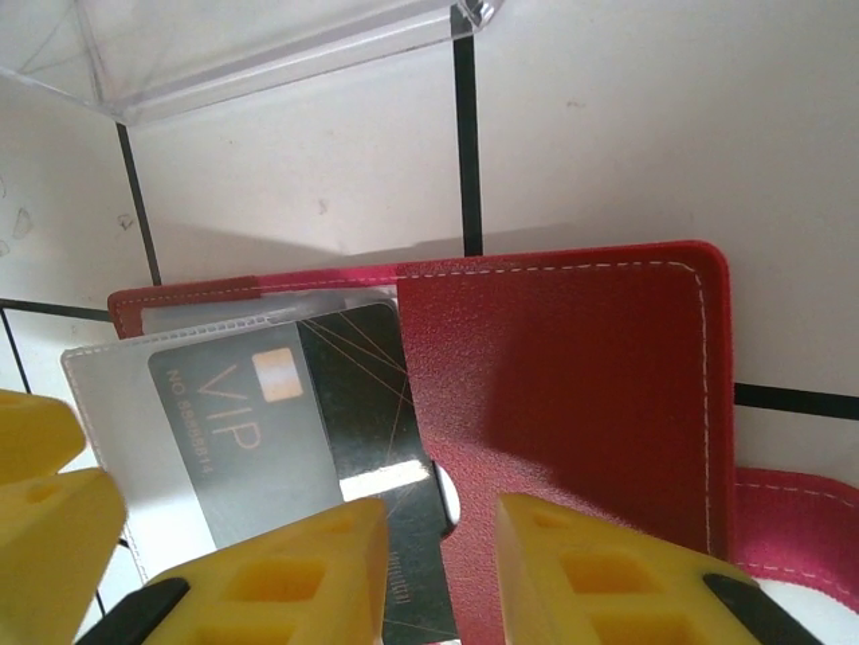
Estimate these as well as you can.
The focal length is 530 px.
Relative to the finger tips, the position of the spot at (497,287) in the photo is higher.
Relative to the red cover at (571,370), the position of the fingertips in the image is lower.
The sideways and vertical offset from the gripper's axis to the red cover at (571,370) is 2.3 cm right and 2.4 cm up.
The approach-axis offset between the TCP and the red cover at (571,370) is 1.3 cm.
